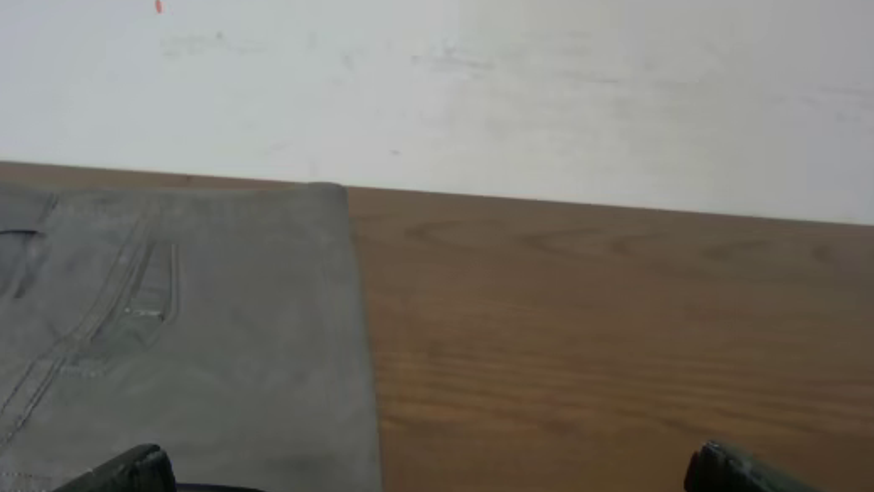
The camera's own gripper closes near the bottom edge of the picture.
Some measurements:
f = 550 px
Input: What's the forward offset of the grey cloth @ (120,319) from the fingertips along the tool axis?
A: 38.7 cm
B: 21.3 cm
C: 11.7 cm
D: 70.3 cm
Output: B: 21.3 cm
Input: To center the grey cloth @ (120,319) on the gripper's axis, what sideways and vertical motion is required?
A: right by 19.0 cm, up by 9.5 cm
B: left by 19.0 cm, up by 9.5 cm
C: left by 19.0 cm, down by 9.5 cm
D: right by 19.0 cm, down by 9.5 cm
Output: C: left by 19.0 cm, down by 9.5 cm
